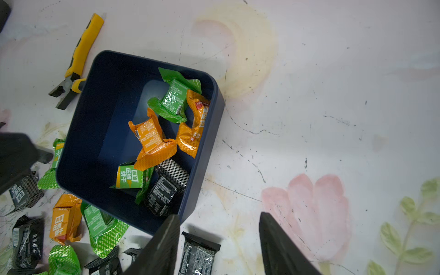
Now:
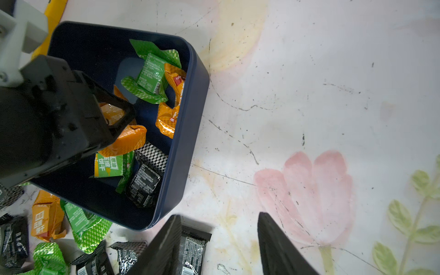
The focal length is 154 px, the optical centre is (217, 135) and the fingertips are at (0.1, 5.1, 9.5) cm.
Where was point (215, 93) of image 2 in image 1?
[229, 117]
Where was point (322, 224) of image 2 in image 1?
[321, 241]
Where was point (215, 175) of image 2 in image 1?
[226, 190]
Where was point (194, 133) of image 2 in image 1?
[209, 150]
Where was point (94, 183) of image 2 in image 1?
[113, 191]
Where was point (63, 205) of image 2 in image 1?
[83, 210]
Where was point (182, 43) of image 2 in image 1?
[205, 76]
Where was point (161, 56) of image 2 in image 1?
[184, 83]
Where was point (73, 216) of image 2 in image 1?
[92, 221]
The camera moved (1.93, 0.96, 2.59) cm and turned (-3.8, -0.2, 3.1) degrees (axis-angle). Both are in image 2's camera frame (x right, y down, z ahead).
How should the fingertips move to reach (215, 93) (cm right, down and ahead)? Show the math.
Same point in image 1: (229, 117)
Lens distortion: small
Without the rotation = (229, 117) rotated by (3.8, 0.2, -3.1) degrees = (228, 106)
Disparity in x = 228 - 215 = 13 px
Pixels from centre = 228 - 217 = 11 px
Depth = (focal length * move right - pixels from centre * move ahead) / disparity = (154 * 1.93 - 11 * 2.59) / 13 = (297.22 - 28.49) / 13 = 268.73 / 13 = 20.7 cm
Right of the camera ≈ -0.2 cm
Down from the camera ≈ -5.1 cm
From the fingertips = (right, down, depth) - fingertips = (-0.2, -5.1, 20.7) - (0.1, 5.1, 9.5) = (-0.3, -10.2, 11.2) cm
Between the fingers? no
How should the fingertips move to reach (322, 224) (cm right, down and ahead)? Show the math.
Same point in image 1: (321, 241)
Lens distortion: small
Without the rotation = (321, 241) rotated by (3.8, 0.2, -3.1) degrees = (323, 221)
Disparity in y = 221 - 224 = -3 px, too small to triangulate
Depth ≈ 17.2 cm
Right of the camera ≈ 11.7 cm
Down from the camera ≈ 9.3 cm
From the fingertips = (right, down, depth) - fingertips = (11.7, 9.3, 17.2) - (0.1, 5.1, 9.5) = (11.6, 4.2, 7.7) cm
Between the fingers? no
